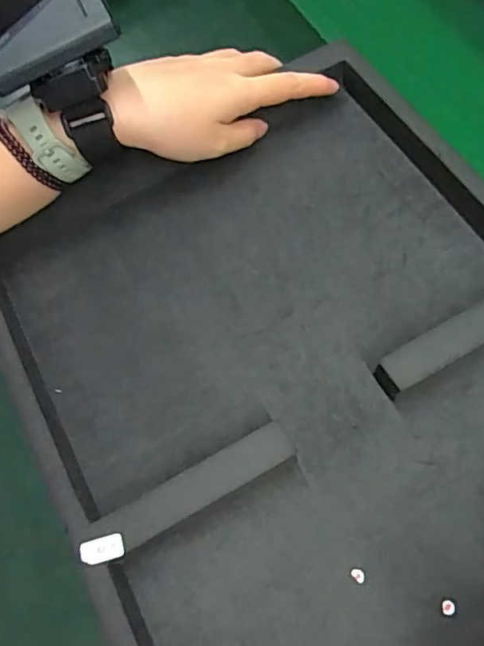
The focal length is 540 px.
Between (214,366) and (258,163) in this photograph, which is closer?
(214,366)

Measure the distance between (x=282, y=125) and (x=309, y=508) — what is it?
0.844 feet

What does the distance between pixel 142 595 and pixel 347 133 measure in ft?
1.02

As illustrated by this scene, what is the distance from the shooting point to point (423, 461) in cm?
29.1

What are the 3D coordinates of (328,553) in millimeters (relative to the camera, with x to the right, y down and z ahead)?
(42, 115, 276)

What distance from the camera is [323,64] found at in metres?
0.37

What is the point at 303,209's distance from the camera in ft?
1.16

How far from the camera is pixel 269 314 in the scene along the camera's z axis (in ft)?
1.07

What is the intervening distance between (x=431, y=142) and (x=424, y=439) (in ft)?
0.59

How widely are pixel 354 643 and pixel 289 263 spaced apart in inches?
8.06

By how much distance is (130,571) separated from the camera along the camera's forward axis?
0.28 metres

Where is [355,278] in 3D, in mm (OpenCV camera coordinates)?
(68, -27, 334)

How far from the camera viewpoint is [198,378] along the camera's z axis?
31.4 cm

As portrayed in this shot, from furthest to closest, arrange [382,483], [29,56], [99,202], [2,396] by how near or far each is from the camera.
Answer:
[99,202]
[2,396]
[382,483]
[29,56]

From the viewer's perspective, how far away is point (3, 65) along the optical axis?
0.25 metres

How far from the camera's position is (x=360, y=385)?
1.013ft

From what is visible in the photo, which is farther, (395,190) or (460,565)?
(395,190)

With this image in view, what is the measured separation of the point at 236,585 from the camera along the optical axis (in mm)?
273

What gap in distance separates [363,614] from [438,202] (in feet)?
0.79

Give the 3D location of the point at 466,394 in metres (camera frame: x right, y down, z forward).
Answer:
(0.120, 0.038, 0.301)

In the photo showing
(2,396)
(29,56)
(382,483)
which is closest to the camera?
(29,56)

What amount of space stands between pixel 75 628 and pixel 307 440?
0.15 metres

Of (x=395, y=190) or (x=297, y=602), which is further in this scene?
(x=395, y=190)
